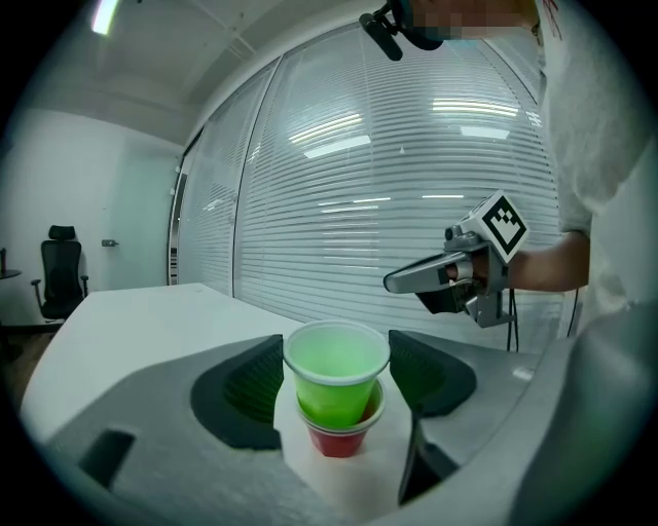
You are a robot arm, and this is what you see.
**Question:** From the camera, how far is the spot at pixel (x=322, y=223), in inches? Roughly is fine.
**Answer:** 17 in

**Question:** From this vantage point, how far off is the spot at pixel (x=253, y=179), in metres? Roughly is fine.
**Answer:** 0.56 m

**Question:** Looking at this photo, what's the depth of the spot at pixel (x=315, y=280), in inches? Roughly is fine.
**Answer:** 17 in

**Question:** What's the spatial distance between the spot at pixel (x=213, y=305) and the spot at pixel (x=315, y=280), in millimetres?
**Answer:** 405 mm

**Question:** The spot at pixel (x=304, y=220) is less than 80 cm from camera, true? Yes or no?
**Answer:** yes

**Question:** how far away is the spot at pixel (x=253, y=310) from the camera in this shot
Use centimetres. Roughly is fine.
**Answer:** 47 cm

